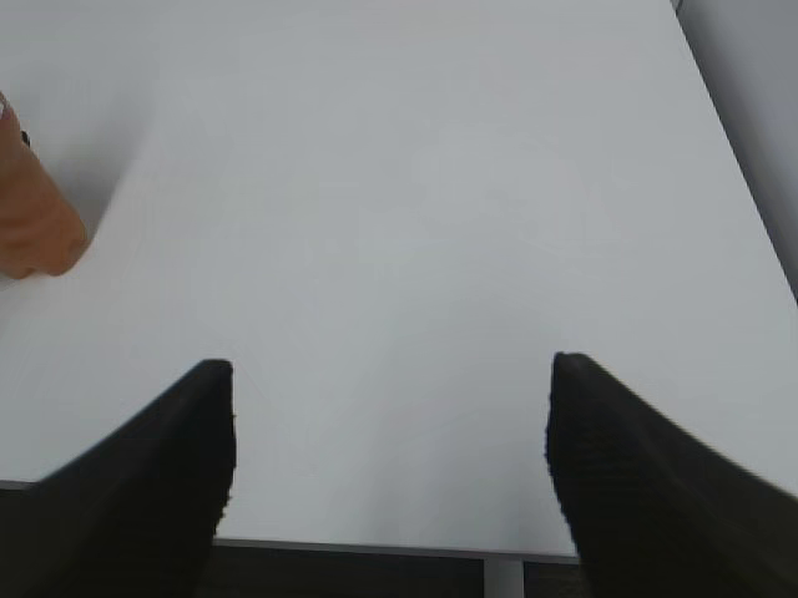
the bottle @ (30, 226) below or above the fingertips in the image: above
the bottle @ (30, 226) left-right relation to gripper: left
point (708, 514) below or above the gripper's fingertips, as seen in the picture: below
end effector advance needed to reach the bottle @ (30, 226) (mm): 277
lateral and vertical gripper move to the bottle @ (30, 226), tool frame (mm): 227 left / 60 down
